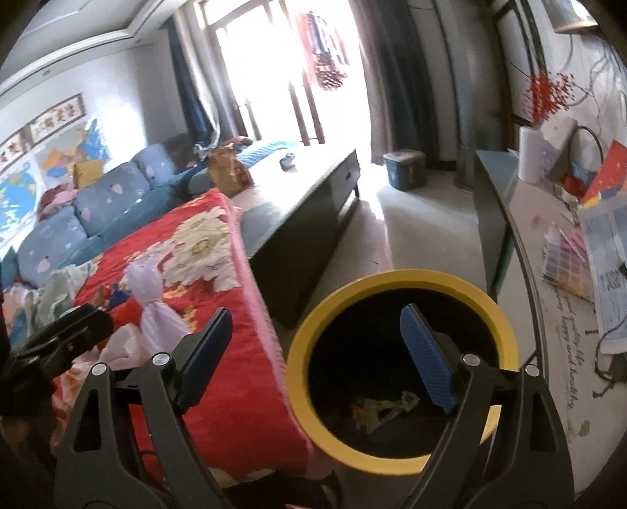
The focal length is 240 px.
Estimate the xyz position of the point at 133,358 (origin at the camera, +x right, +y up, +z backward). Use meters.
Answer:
(-0.189, -0.114, -0.183)

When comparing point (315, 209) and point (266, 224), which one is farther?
point (315, 209)

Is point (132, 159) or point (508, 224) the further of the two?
point (132, 159)

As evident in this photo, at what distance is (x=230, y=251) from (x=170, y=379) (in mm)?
338

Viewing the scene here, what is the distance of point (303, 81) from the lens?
6.800 ft

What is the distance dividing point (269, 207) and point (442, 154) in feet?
5.279

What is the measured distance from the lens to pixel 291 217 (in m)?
0.822

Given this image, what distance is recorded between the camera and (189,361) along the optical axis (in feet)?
0.224

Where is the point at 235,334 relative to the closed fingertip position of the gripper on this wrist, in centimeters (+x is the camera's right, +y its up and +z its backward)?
(-8.3, -5.3, -10.6)

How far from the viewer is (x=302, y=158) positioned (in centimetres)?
143.3

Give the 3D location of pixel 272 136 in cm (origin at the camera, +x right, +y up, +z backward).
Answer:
(-49.3, 134.2, -263.4)

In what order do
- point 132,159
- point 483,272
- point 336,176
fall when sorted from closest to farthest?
1. point 483,272
2. point 336,176
3. point 132,159

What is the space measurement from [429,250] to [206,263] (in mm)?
1070

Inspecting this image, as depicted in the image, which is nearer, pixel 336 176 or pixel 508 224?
pixel 508 224

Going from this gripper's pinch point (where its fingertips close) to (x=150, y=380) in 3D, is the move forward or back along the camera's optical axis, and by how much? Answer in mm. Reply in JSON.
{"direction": "back", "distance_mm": 75}

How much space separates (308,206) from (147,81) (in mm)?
3499

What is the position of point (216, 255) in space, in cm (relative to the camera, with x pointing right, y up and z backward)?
(-15.8, -0.9, -37.2)

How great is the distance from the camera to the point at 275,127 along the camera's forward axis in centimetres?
255.2

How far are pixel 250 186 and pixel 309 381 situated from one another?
1.105 m

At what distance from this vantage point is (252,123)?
8.390ft

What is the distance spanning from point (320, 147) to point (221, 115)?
1675 millimetres

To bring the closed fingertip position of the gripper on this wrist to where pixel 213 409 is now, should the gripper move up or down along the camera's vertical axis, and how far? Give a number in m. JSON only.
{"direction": "down", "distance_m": 0.103}

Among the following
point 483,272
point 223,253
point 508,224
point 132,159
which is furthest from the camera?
point 132,159

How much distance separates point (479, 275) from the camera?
2.923ft

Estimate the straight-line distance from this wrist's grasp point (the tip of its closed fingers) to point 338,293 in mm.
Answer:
211

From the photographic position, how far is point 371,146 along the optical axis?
6.228 ft

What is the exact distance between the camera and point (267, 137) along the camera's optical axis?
2.662 meters
